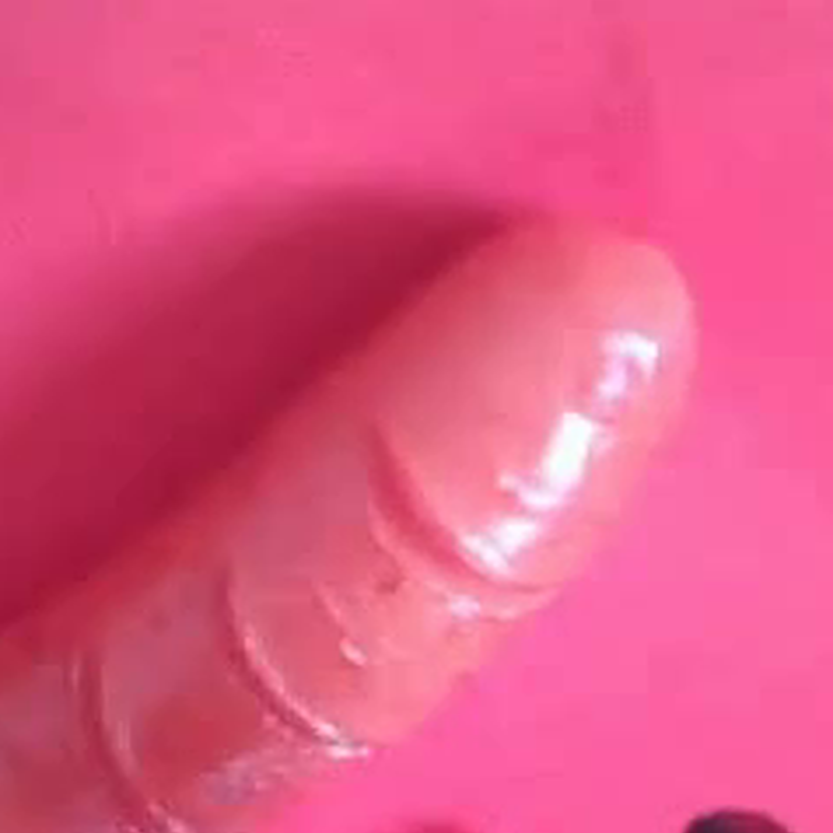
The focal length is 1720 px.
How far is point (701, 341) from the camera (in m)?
0.155
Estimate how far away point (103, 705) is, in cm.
14.3
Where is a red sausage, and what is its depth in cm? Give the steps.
Position in the image: (292, 621)
Opposite edges: (195, 502), (380, 744)
Size in the image = sqrt((380 - 195)^2 + (744 - 502)^2) = 305 px
Physical size ≈ 2.5 cm
Distance = focal length * physical size / size in the image = 1720 * 2.5 / 305 = 14.1 cm
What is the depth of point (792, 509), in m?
0.160
